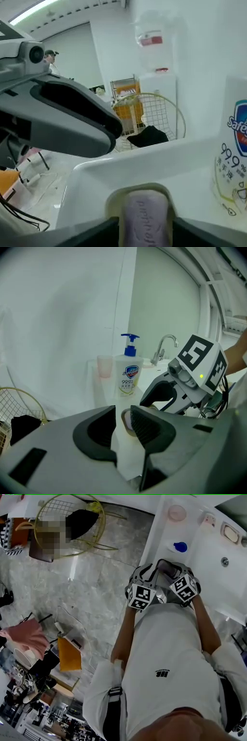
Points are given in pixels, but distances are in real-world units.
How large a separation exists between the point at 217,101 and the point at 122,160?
0.570 metres

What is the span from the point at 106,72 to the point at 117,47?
74.4cm

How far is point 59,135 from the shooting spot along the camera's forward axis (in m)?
0.086

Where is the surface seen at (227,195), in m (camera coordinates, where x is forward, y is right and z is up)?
(0.072, 0.091, -0.059)

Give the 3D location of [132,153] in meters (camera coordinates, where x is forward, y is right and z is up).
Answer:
(0.180, 0.013, -0.045)

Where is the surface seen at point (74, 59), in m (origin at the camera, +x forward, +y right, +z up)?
(3.548, -1.426, 1.897)

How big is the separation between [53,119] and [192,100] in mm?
837

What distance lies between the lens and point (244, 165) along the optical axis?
55mm

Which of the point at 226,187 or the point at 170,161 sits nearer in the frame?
the point at 226,187

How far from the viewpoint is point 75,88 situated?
13.5cm

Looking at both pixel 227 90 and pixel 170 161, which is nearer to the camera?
pixel 227 90

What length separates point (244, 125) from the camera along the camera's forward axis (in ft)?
0.188

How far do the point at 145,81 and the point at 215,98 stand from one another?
1.939ft

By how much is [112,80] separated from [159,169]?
3.798 m

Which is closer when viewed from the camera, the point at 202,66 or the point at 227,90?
the point at 227,90

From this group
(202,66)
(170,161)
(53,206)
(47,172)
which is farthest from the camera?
(47,172)

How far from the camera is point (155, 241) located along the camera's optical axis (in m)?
0.062

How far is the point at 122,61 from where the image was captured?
347.3 centimetres

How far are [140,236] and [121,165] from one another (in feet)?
0.368

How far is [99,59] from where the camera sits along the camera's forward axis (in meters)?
3.481

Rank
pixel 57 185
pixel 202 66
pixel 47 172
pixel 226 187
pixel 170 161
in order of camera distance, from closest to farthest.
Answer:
pixel 226 187 → pixel 170 161 → pixel 202 66 → pixel 57 185 → pixel 47 172

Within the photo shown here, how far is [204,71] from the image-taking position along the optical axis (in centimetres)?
56.4

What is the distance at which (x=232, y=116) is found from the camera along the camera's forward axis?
0.070 m
